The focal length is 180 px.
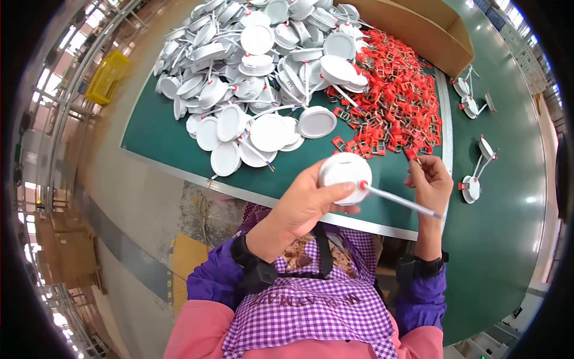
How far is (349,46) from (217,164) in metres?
0.360

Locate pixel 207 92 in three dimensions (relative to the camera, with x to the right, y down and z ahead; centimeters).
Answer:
(-17.0, -17.1, 31.6)

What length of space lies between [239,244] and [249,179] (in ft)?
0.463

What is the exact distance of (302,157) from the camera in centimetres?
35.2

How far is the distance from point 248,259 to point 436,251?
0.307m

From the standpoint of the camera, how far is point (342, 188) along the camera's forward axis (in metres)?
0.213

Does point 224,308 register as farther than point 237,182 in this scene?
No

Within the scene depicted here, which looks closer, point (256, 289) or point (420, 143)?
point (256, 289)

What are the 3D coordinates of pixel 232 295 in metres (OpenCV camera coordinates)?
(-0.099, 0.200, 0.252)

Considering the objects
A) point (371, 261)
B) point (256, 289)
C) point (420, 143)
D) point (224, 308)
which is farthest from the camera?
point (371, 261)

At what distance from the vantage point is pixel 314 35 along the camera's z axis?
12.90 inches

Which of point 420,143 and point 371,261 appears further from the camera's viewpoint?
point 371,261

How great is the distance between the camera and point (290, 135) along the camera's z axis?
0.340m

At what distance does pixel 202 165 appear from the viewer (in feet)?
1.183

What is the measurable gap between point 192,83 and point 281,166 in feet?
0.934

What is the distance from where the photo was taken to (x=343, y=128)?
0.355 m

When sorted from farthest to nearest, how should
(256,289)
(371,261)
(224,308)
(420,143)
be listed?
(371,261) > (420,143) > (256,289) > (224,308)

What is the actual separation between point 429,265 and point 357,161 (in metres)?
0.235

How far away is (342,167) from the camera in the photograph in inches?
8.60

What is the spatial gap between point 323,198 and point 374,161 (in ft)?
0.629

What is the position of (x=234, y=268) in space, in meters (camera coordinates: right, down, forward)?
(-0.085, 0.137, 0.240)

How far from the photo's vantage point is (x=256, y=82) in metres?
0.317

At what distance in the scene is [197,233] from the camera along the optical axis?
1.137 meters
